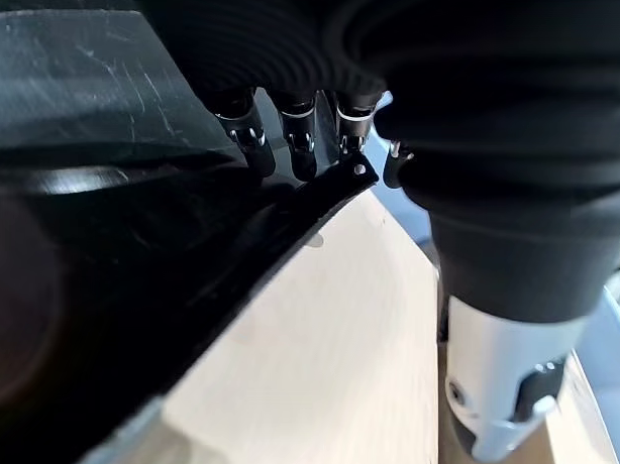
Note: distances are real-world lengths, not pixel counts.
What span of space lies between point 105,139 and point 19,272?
0.056 meters

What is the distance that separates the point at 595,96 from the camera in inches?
1.59

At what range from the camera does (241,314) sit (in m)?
0.103

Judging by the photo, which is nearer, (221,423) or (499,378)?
(499,378)

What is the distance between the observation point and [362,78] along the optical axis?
6.6 cm

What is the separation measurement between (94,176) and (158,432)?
79 millimetres

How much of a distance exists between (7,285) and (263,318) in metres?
0.066

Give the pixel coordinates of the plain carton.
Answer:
(332, 367)

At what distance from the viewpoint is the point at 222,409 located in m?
0.087

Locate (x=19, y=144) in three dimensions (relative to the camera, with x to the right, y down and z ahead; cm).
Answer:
(-8.5, -2.5, 9.6)

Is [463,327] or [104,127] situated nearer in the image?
[463,327]

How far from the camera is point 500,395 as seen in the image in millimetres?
67

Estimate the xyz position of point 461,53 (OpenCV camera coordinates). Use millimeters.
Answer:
(21, -25, 46)

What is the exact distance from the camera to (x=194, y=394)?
3.36 inches

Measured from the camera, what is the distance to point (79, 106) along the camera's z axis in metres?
0.111

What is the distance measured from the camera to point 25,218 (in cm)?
8.8

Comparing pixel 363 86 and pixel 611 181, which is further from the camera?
pixel 363 86

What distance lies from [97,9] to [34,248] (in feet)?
0.289
